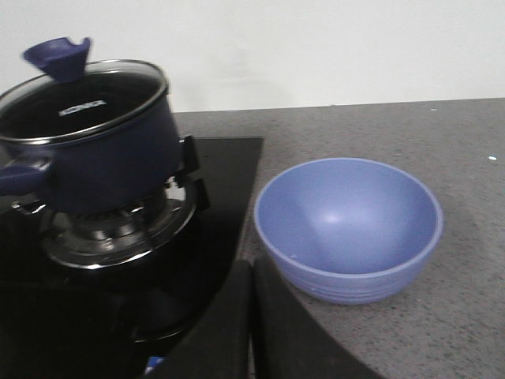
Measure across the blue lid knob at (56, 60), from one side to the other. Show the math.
True span ≈ 4.0 cm
Opposite edges: (56, 39), (56, 81)
Apparent span = 81 - 39 = 42 px
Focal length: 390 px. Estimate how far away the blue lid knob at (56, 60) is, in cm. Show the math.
Distance from the camera = focal length · true span / apparent span = 390 · 4.0 / 42 = 37.1 cm
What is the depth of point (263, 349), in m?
0.078
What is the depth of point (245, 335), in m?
0.076
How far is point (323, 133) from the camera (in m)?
0.562
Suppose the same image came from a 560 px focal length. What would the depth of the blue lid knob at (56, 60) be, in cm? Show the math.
Distance from the camera = focal length · true span / apparent span = 560 · 4.0 / 42 = 53.3 cm
